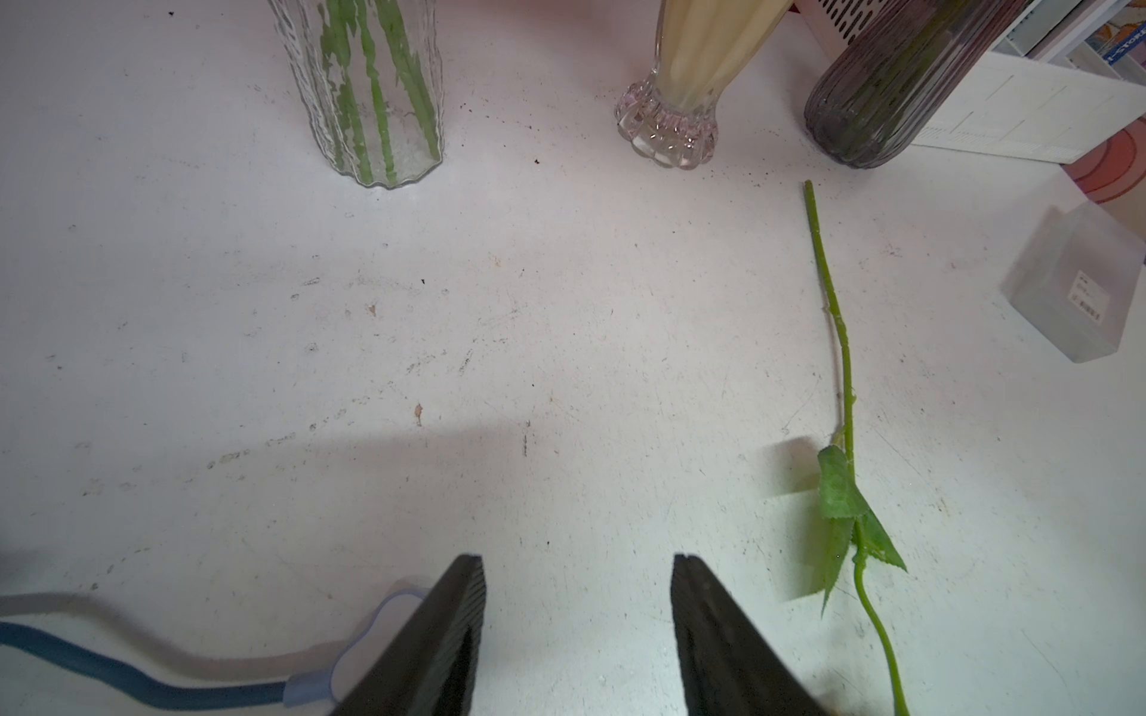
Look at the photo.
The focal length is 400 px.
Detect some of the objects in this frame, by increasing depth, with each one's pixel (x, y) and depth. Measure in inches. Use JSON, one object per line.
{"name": "green plant stem", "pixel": [335, 40], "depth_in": 7.2}
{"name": "clear glass vase", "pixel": [367, 73], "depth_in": 7.7}
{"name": "green plant stem", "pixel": [407, 65], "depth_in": 8.1}
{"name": "clear glass vase", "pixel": [668, 117], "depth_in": 12.4}
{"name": "green plant stem", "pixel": [881, 99], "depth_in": 13.9}
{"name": "clear glass vase", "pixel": [876, 97], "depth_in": 13.9}

